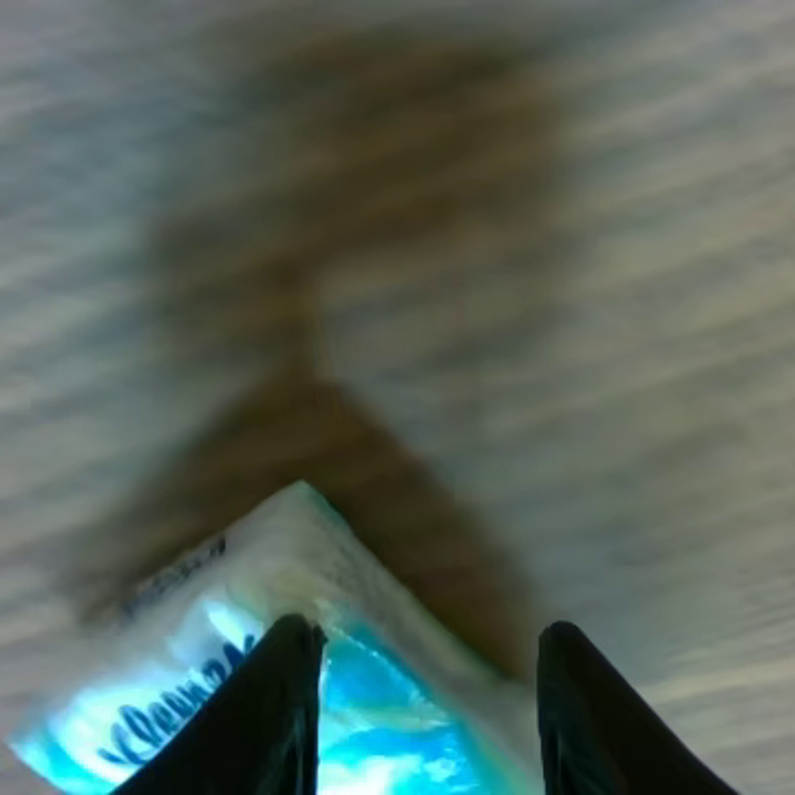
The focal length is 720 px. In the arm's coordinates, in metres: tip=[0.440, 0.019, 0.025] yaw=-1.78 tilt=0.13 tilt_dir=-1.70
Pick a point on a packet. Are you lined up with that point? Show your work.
Packet: pixel (422, 716)
Spot straight below the gripper: (425, 530)
Offset right in the image ≈ -0.003 m
Offset up in the image ≈ -0.018 m
Image right, in the arm's axes = (cos(yaw), sin(yaw)) = (cos(-1.78), sin(-1.78)) = (-0.208, -0.978)
Image up, in the arm's axes = (-sin(yaw), cos(yaw)) = (0.978, -0.208)
Move = offset right × image right + offset up × image up = -0.003 × (-0.208, -0.978) + (-0.018) × (0.978, -0.208) = (-0.017, 0.007) m
Target = tip + move = (0.440, 0.019) + (-0.017, 0.007) = (0.423, 0.026) m
Length of the move = √((-0.017)² + 0.007²) = 0.018 m
Lined up (within 0.02 m)? 0.018 < 0.02, so yes
